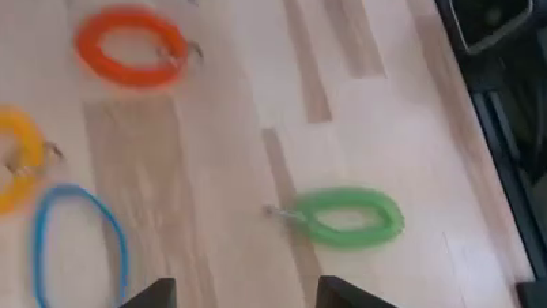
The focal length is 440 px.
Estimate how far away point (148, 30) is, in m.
0.235
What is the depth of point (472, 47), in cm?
26.1
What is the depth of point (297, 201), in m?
0.231
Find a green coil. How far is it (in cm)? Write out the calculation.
Position in the image: (349, 218)
Edge pixels: (289, 218), (404, 218)
Span in the image = 404 - 289 = 115 px
True span ≈ 6.3 cm
Distance = focal length · true span / span in the image = 440 · 6.3 / 115 = 24.1 cm
